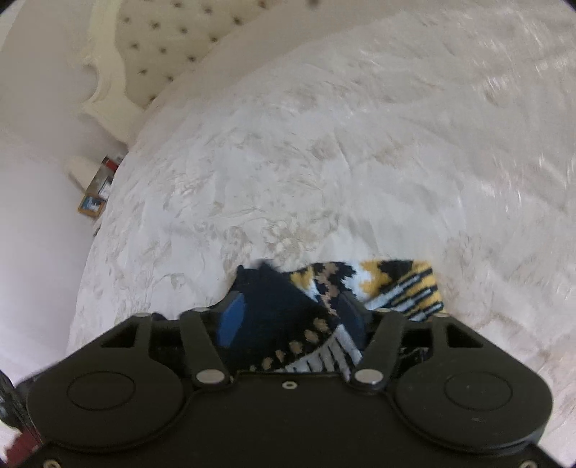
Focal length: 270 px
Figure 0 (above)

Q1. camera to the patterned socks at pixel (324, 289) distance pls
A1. 0.204 metres

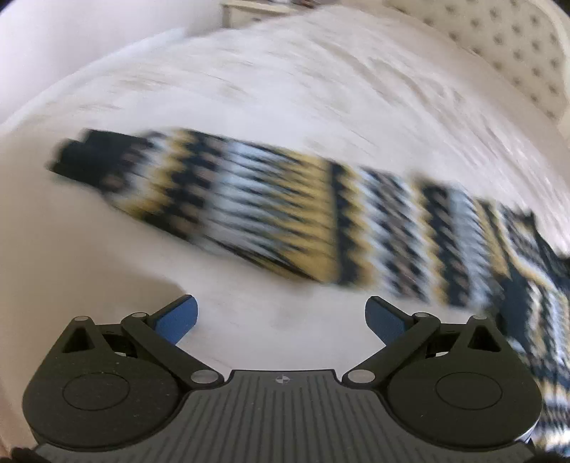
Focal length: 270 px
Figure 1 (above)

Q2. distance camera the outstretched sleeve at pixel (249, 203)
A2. 0.195 metres

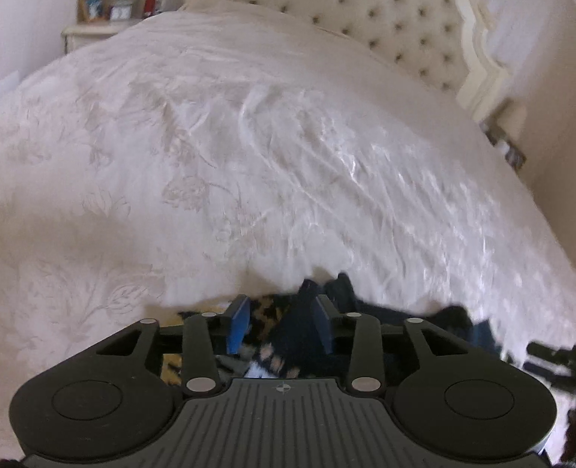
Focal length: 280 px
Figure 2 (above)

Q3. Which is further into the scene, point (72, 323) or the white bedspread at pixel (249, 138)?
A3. The white bedspread at pixel (249, 138)

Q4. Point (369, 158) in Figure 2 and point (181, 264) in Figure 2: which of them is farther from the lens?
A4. Point (369, 158) in Figure 2

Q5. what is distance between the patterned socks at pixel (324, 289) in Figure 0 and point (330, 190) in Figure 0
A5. 0.102 metres

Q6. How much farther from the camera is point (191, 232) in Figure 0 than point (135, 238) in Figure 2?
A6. 0.162 metres

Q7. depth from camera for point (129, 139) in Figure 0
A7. 1.322 metres

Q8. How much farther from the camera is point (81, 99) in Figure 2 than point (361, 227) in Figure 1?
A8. 0.111 metres

